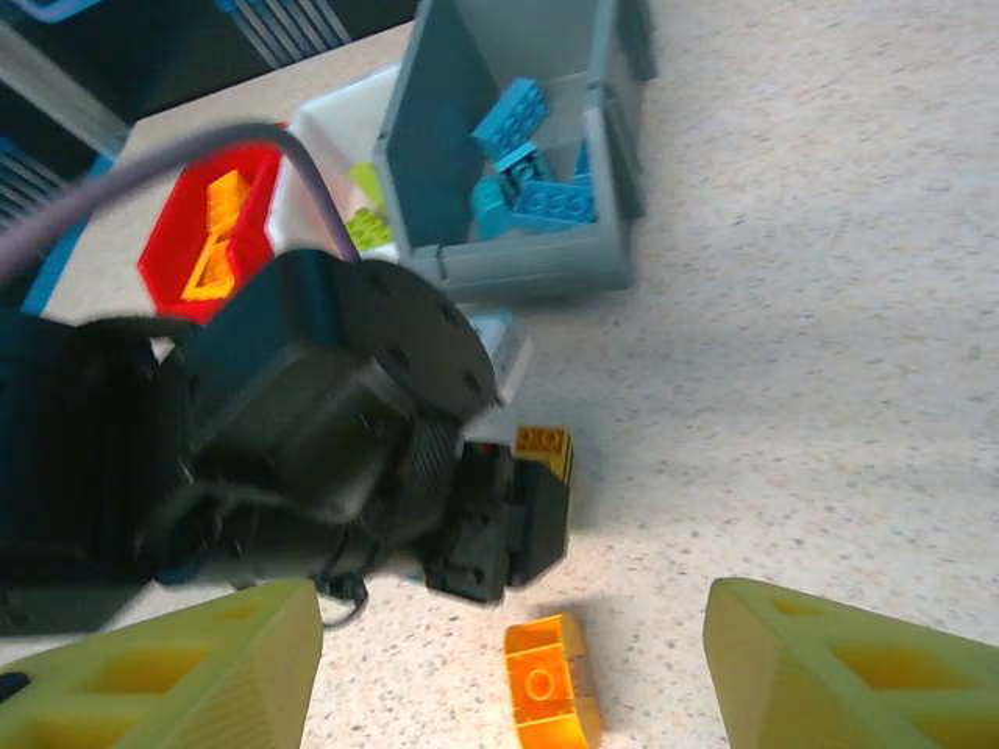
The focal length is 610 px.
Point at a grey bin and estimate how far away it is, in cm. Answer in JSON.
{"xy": [459, 92], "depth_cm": 47.7}
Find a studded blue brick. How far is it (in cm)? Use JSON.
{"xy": [515, 117], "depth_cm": 48.5}
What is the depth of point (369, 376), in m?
0.15
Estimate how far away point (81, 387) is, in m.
0.17
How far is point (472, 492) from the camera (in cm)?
25.6
